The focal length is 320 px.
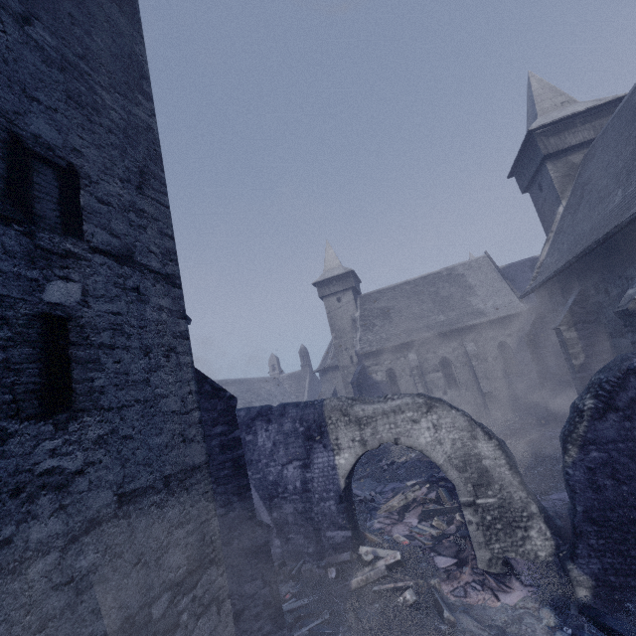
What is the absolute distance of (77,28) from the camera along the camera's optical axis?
3918 mm

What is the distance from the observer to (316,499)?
8766 mm

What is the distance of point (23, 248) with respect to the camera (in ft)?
8.63

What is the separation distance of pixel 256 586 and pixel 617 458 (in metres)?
7.16

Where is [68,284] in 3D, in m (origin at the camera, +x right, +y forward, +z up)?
(-2.27, 2.89, 0.30)

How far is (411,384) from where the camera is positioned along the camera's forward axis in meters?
25.7

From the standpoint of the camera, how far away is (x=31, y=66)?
3.18 m

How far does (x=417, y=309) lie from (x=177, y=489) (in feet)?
87.9

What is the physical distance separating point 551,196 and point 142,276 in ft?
69.0

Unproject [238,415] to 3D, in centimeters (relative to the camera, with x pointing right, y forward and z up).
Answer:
(-255, 1012, -311)

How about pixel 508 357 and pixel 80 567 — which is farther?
pixel 508 357

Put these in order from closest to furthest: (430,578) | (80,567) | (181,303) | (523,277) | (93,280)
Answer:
(80,567) < (93,280) < (181,303) < (430,578) < (523,277)

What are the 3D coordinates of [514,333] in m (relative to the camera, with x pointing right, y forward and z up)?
(14.74, 23.88, -1.16)

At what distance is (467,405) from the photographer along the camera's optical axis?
24.1 meters

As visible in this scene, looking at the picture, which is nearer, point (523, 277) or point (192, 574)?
point (192, 574)

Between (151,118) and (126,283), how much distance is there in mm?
2992

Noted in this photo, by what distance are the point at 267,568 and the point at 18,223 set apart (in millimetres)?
7362

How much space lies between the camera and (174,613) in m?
2.95

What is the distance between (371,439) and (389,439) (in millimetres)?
479

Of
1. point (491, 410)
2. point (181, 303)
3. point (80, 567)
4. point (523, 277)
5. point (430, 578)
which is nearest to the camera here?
point (80, 567)

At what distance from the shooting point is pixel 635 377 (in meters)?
5.60

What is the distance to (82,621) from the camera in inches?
90.2

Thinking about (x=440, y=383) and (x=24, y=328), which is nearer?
(x=24, y=328)
